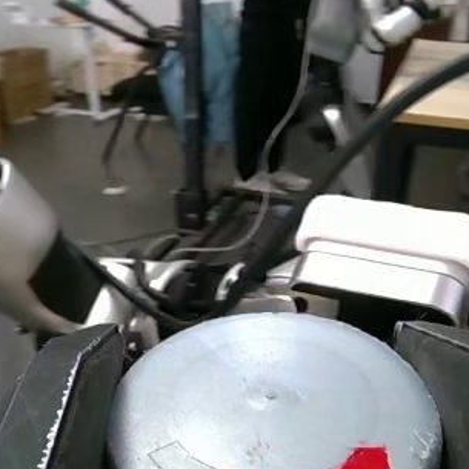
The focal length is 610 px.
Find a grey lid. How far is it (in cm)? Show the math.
Position in the image: (259, 395)
Edges: (111, 450), (440, 450)
Apparent size = 440 - 111 = 329 px
Actual size ~ 4.3 cm
Depth = focal length * actual size / apparent size = 610 * 4.3 / 329 = 8.0 cm
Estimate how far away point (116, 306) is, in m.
0.334
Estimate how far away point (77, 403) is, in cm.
7.2
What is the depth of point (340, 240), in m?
0.144
